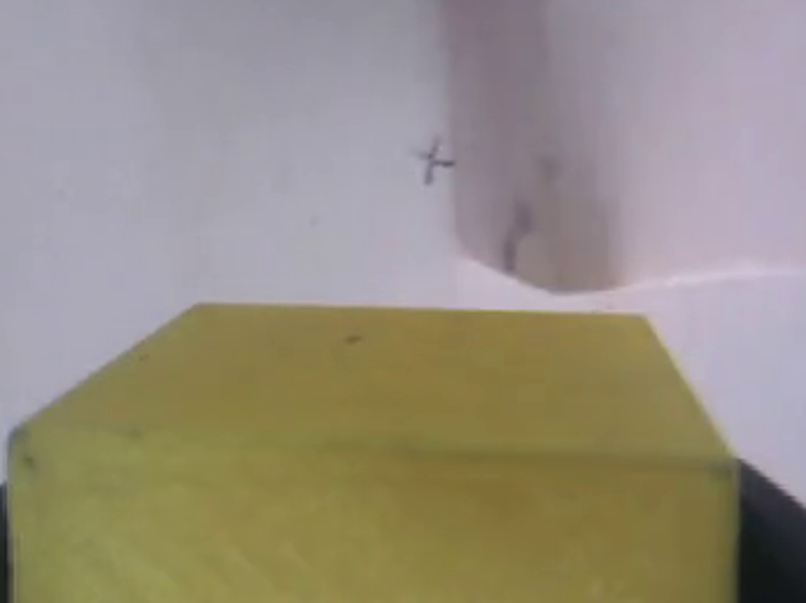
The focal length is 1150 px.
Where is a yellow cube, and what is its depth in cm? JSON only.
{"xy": [359, 569], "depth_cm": 8.8}
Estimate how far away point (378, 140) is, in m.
0.233
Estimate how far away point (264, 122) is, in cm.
23.1
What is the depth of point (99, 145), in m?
0.230
